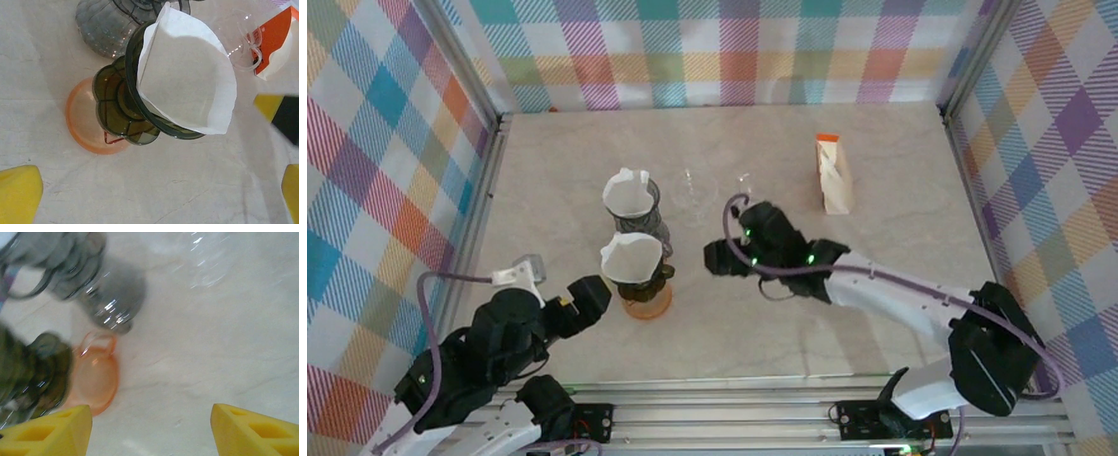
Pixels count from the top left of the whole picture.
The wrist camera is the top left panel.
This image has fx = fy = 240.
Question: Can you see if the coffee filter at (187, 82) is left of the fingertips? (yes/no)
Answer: No

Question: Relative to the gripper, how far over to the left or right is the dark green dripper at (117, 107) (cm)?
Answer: Left 4 centimetres

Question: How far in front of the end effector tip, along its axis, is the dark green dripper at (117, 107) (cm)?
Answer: About 14 centimetres

